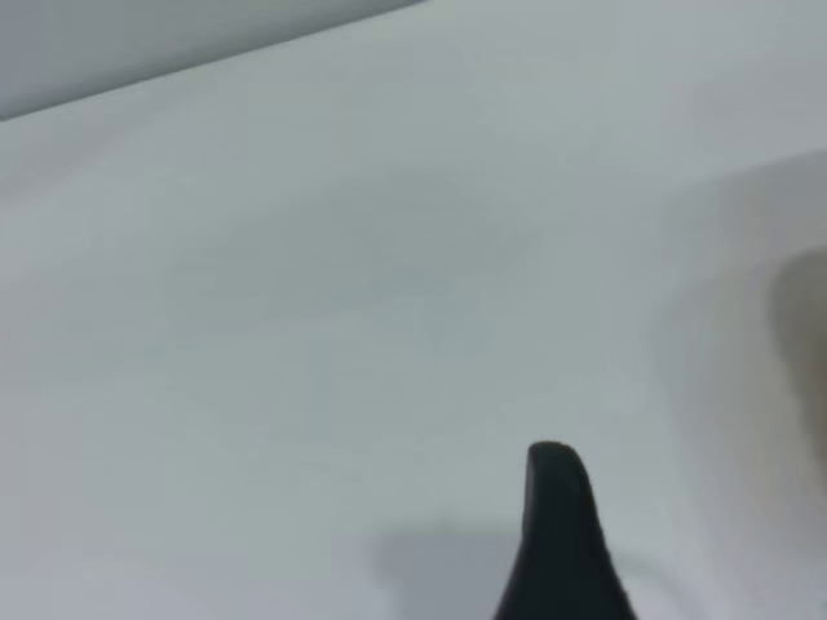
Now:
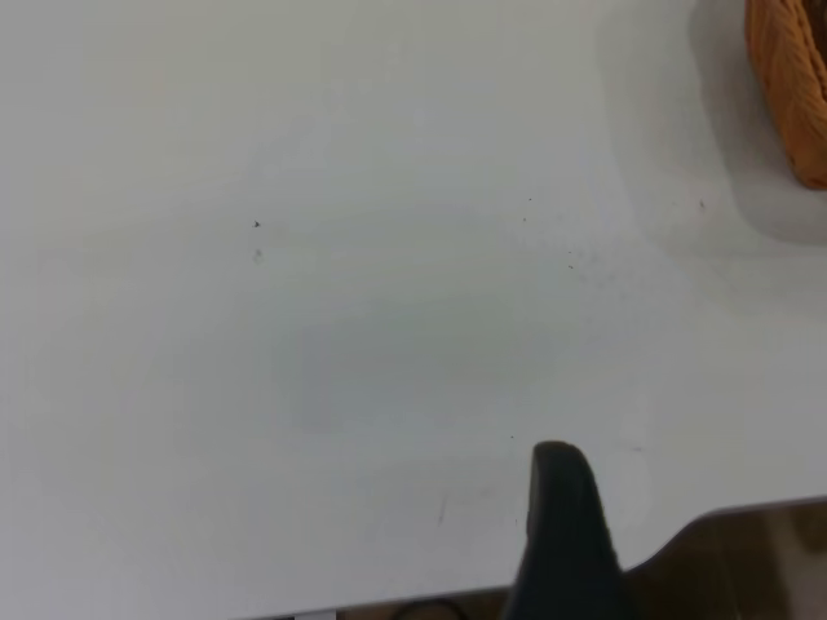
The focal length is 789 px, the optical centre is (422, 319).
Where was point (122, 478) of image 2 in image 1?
out of view
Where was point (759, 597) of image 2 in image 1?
out of view
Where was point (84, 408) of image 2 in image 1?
out of view
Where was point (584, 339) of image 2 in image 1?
out of view
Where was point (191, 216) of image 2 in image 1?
out of view
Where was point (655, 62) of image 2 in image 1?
[714, 391]
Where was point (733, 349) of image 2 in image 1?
out of view
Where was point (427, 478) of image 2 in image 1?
out of view
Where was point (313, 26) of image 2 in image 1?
[270, 390]
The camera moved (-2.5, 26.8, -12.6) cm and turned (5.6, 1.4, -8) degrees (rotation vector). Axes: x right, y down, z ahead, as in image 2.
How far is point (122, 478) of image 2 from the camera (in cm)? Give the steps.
Match in image 1: out of view, so can't triangulate
Depth ≈ 42.3 cm
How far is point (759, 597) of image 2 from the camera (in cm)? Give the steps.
Match in image 1: out of view, so can't triangulate
Depth ≈ 94.4 cm
